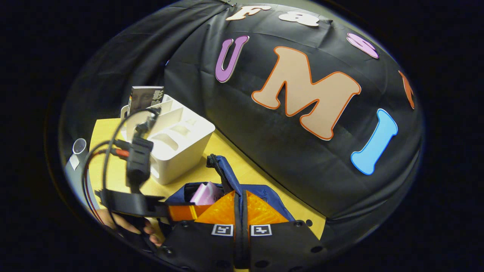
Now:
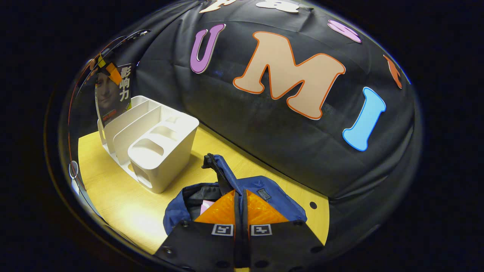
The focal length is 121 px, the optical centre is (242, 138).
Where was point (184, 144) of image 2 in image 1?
[198, 145]
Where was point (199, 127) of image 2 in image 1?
[215, 133]
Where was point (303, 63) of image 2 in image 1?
[319, 81]
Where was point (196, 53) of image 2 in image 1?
[222, 62]
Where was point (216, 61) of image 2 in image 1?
[239, 72]
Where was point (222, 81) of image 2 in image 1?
[242, 93]
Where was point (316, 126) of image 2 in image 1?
[325, 147]
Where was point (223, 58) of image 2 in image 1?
[245, 71]
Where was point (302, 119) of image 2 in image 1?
[313, 139]
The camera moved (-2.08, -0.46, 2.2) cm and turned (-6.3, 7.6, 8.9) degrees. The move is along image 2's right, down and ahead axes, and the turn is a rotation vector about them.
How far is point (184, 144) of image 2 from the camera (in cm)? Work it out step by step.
In image 1: (198, 145)
Lens distortion: too large to triangulate
Depth ≈ 32.7 cm
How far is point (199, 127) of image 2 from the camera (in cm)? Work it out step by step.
In image 1: (215, 133)
Lens distortion: small
With the camera's turn undone = (215, 133) rotated by (6.3, -7.6, -8.9) degrees = (196, 125)
Disparity in x = 196 − 199 = -3 px, too small to triangulate
Depth ≈ 69.6 cm
